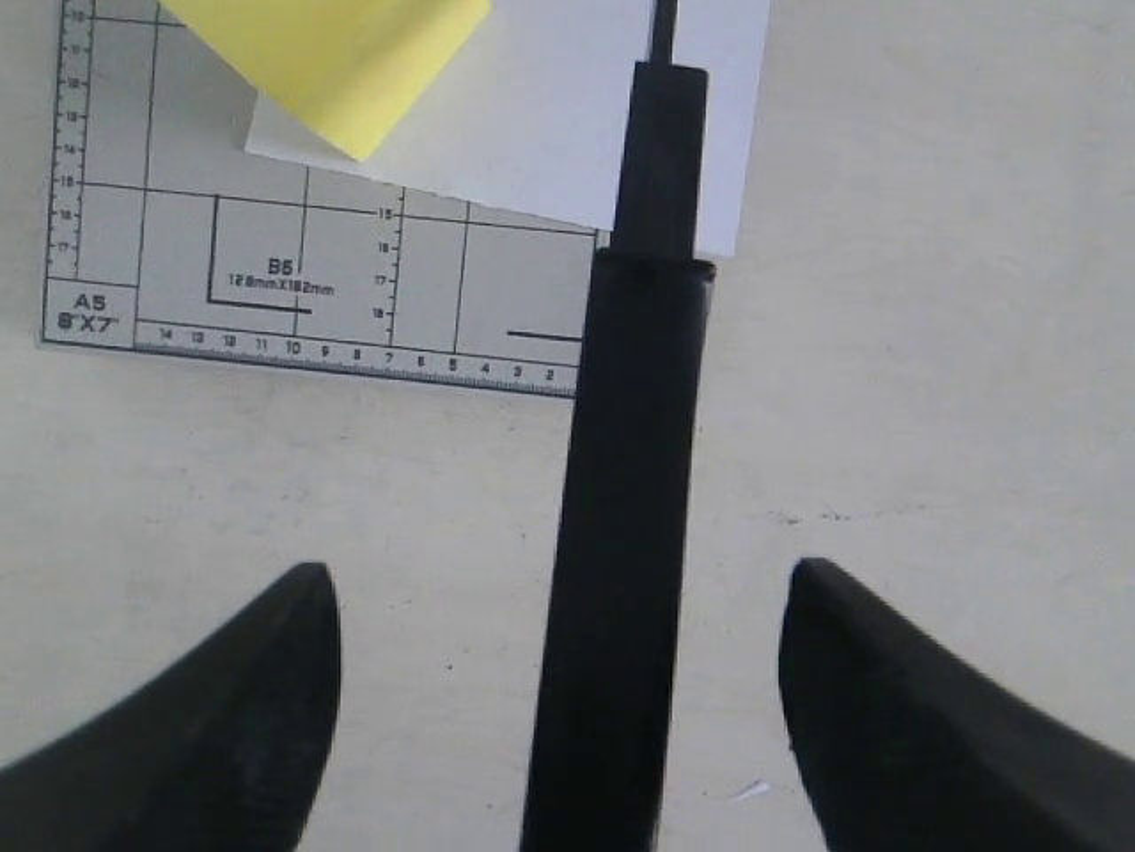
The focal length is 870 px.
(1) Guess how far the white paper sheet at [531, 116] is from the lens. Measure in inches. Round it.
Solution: 10
